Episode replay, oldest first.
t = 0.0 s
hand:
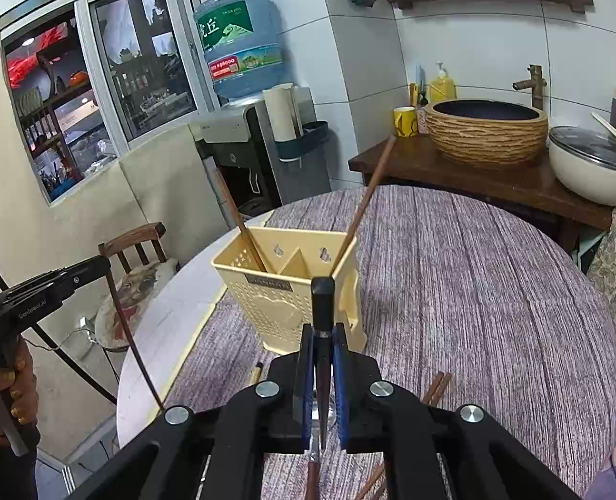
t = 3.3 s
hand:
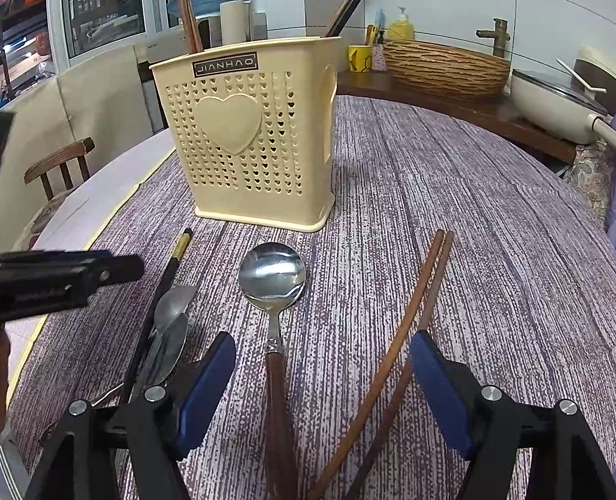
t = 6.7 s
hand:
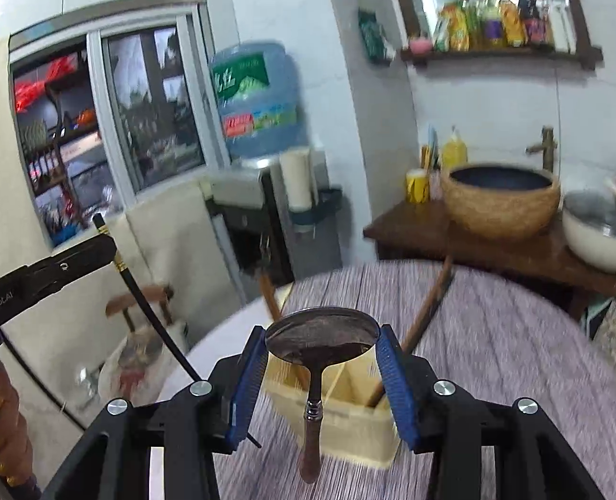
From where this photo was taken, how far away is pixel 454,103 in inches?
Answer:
35.9 inches
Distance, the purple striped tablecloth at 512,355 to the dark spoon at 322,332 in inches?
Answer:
17.0 inches
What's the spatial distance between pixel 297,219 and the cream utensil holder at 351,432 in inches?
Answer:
27.0 inches
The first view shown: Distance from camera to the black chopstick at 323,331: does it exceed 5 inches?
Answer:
No
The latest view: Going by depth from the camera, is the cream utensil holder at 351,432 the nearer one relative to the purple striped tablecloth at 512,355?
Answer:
Yes
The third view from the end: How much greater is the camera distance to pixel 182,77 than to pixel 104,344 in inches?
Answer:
12.3 inches
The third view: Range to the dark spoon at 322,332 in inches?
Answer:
4.3 inches
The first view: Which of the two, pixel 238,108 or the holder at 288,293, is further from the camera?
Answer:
Pixel 238,108
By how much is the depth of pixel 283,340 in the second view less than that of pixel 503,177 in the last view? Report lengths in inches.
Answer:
25.0 inches
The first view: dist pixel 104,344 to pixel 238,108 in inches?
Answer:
31.5 inches
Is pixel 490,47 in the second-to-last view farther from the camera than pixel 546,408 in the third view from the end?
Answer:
Yes
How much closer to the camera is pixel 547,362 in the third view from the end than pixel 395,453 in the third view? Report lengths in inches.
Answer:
1.9 inches
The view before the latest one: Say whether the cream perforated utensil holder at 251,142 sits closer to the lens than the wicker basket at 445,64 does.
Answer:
Yes
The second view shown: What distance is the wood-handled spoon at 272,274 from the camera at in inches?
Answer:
7.5 inches
